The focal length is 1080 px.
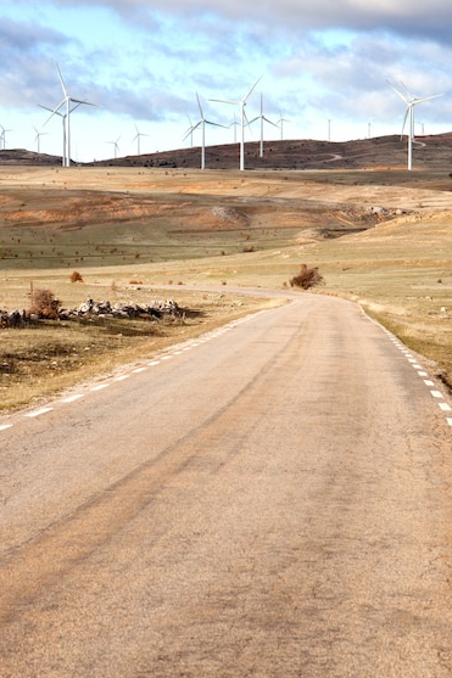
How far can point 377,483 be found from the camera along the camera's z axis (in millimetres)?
10919

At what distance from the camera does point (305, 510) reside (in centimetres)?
959

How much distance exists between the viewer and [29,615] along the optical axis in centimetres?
657

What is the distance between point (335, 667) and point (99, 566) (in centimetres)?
240

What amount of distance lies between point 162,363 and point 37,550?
55.4 ft

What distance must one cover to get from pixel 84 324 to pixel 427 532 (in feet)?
96.8

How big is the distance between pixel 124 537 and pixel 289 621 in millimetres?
2311

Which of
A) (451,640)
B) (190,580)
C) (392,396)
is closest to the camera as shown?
(451,640)

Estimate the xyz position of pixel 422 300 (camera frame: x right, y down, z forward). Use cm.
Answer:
(1193, -237, 6547)

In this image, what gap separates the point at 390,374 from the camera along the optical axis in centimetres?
2262

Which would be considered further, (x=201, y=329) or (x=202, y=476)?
(x=201, y=329)

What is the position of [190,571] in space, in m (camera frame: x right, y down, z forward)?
(-0.25, 1.63, 7.56)

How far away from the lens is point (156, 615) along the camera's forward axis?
660cm

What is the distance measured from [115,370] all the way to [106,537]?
1491 cm

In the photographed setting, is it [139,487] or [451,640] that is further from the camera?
[139,487]

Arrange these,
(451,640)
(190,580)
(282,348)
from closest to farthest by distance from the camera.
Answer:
(451,640)
(190,580)
(282,348)

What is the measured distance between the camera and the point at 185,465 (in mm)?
11658

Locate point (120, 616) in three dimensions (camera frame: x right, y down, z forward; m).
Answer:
(-0.65, 1.69, 6.56)

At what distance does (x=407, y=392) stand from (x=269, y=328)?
746 inches

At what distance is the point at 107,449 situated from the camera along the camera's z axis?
12770mm

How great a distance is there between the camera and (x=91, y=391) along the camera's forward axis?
1916 centimetres

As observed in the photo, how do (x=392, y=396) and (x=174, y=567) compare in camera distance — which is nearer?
(x=174, y=567)

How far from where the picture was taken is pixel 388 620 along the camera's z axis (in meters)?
6.59
